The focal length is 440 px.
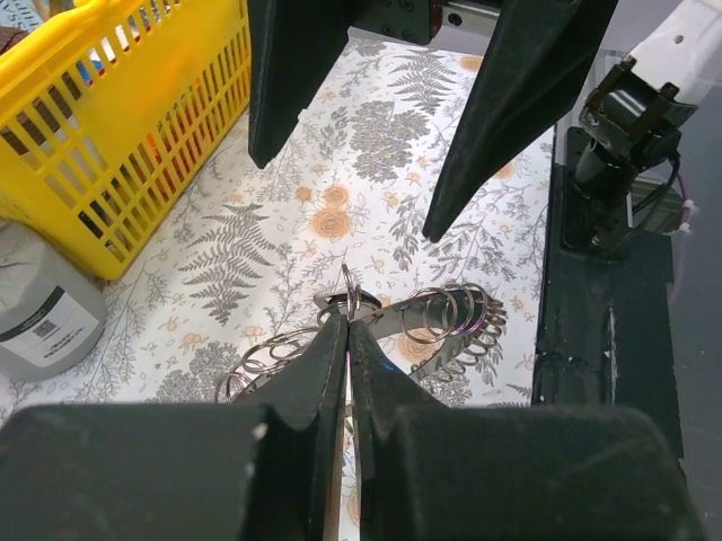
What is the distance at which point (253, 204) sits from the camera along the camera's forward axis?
1.712ft

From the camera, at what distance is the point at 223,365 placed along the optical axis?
417 mm

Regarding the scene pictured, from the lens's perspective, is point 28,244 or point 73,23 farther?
point 28,244

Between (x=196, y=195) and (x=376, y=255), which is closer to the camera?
(x=376, y=255)

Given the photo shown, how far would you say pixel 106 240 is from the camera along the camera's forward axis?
16.51 inches

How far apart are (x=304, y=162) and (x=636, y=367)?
1.392ft

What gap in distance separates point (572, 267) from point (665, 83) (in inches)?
7.28

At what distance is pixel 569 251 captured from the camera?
478 mm

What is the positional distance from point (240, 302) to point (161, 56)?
24.4 centimetres

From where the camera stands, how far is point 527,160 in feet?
1.808

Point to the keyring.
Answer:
(451,316)

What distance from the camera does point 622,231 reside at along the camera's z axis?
48.0cm

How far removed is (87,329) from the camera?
40.7 cm

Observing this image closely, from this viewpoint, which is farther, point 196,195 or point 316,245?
point 196,195

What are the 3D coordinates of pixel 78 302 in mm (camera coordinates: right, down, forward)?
(-243, 25, 390)

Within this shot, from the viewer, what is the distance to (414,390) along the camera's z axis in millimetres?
86

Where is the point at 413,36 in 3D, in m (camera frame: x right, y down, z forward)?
(0.025, -0.099, 0.182)

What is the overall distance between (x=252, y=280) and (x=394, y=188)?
201 millimetres
